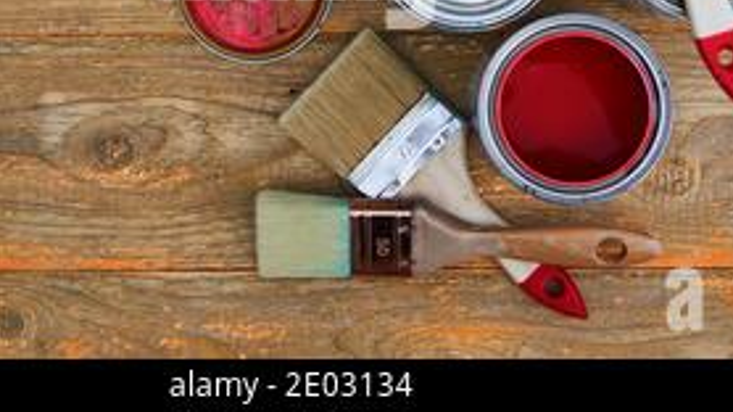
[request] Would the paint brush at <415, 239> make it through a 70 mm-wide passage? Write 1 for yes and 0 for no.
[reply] 1
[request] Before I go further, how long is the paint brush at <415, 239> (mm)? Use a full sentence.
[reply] Based on the photo, the length of the paint brush at <415, 239> is estimated at 237 mm.
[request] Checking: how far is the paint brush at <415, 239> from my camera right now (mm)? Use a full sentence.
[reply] The distance between the lens and the paint brush at <415, 239> is 1062 mm.
